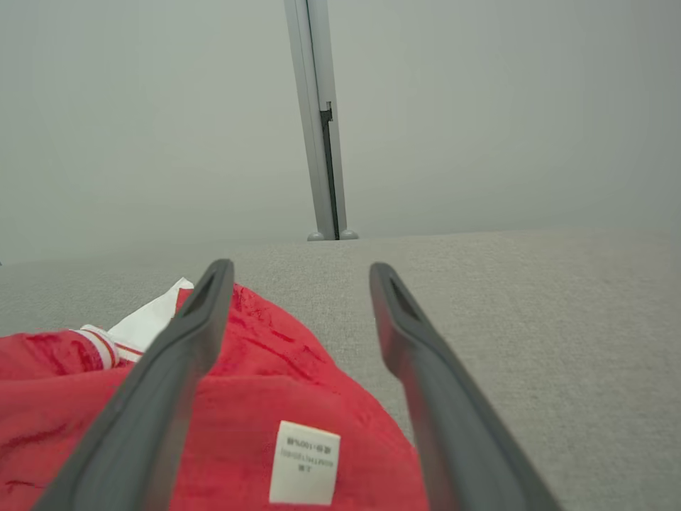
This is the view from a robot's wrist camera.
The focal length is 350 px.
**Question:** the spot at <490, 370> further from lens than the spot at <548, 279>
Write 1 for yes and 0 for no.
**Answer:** 0

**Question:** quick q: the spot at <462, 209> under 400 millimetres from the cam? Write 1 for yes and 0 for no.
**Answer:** 0

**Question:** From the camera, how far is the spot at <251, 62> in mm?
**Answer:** 582

